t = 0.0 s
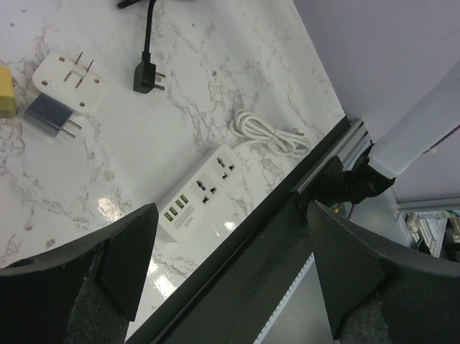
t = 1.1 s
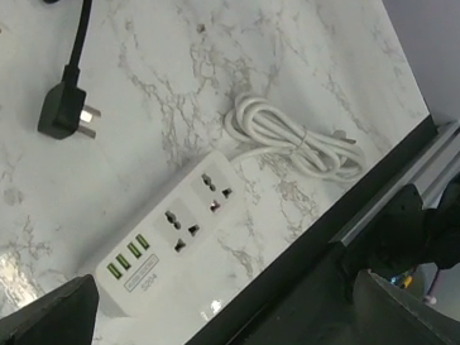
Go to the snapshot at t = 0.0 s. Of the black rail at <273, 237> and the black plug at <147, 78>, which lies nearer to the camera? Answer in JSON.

{"result": "black plug"}

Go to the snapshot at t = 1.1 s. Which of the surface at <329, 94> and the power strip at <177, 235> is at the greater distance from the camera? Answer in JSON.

{"result": "surface at <329, 94>"}

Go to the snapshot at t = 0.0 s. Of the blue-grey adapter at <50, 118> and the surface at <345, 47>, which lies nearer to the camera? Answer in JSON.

{"result": "blue-grey adapter at <50, 118>"}

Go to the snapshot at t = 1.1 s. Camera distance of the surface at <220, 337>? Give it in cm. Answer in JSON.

{"result_cm": 42.6}

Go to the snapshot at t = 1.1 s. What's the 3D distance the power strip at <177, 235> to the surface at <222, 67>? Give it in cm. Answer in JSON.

{"result_cm": 19.3}

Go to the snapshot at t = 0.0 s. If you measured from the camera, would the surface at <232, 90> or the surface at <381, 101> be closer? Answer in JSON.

{"result": "surface at <232, 90>"}

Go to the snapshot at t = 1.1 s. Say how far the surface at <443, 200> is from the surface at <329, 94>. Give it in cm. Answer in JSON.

{"result_cm": 17.9}

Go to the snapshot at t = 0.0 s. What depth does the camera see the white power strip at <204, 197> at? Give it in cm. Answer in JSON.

{"result_cm": 38.7}

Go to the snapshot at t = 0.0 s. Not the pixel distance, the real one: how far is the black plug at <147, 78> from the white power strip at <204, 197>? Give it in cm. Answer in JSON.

{"result_cm": 17.1}

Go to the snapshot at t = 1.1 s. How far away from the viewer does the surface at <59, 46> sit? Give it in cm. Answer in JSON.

{"result_cm": 39.0}

